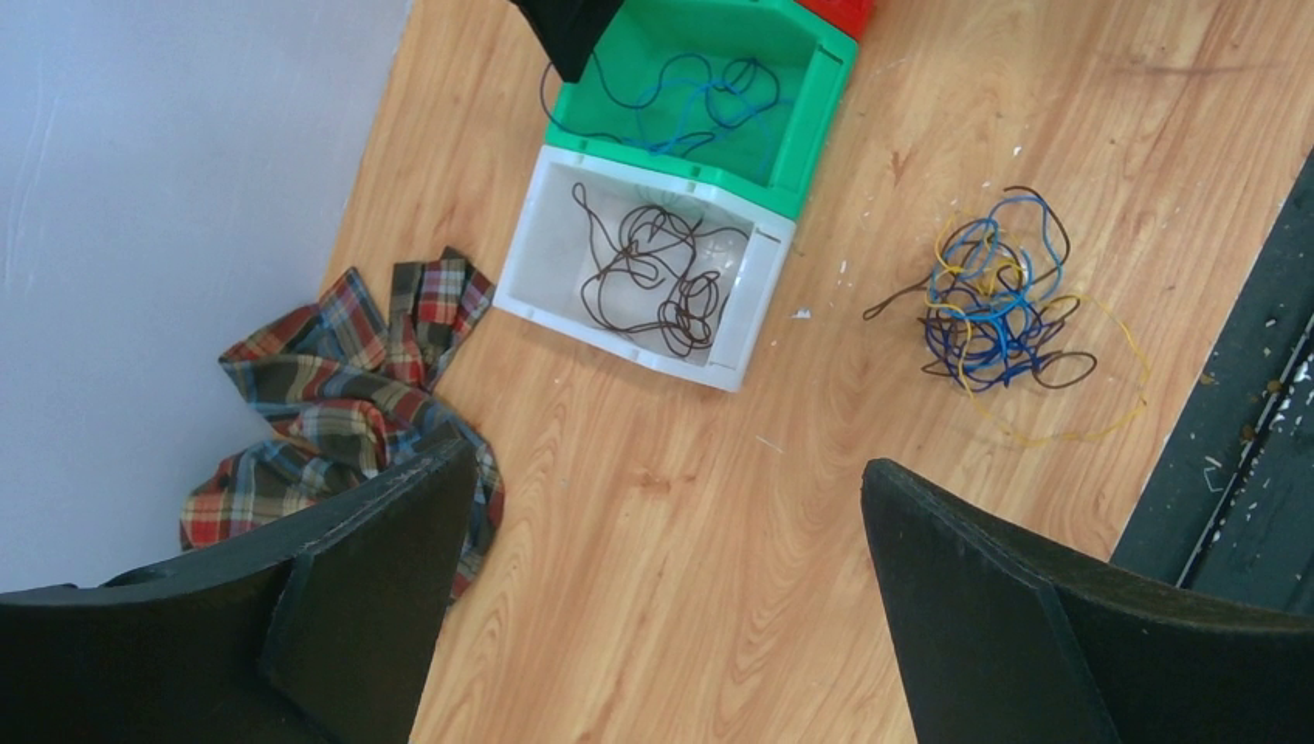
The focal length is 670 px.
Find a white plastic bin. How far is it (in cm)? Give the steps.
Location: (549, 270)
Edges: (520, 220), (765, 307)
Size in pixels = sqrt((765 - 520)^2 + (307 - 220)^2) = 260 px
Real size: about 18.5 cm
Distance = focal length * real size / size in pixels = 670 * 18.5 / 260 = 47.7 cm
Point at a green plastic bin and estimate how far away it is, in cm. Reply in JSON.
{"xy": [682, 34], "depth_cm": 48.8}
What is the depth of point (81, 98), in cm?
46.9
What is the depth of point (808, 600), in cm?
45.6
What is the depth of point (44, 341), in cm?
50.6
